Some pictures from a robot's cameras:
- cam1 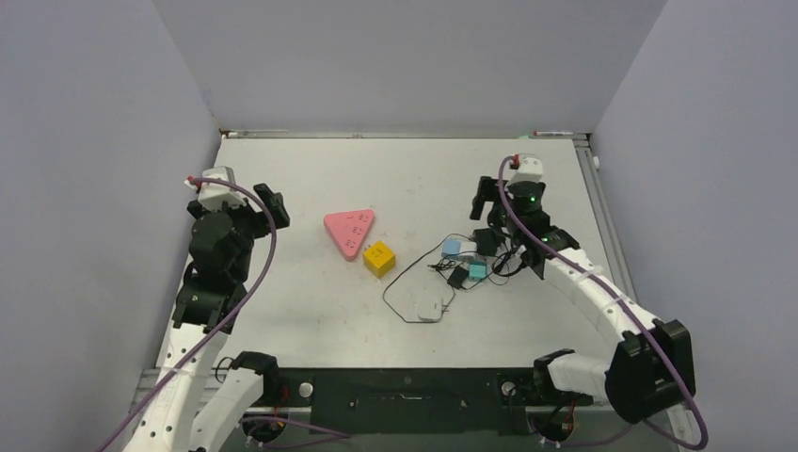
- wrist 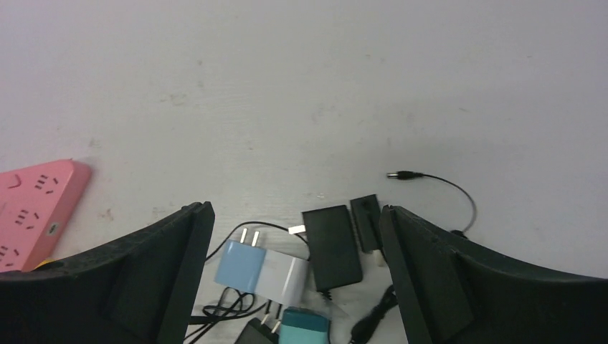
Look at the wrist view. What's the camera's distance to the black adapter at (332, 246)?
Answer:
About 284 mm.
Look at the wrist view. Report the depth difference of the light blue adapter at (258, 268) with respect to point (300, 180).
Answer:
About -45 mm.
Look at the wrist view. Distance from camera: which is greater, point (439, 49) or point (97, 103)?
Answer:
Point (97, 103).
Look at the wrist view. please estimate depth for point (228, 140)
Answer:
About 362 mm.
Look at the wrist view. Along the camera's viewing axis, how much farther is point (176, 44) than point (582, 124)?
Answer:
About 102 mm.
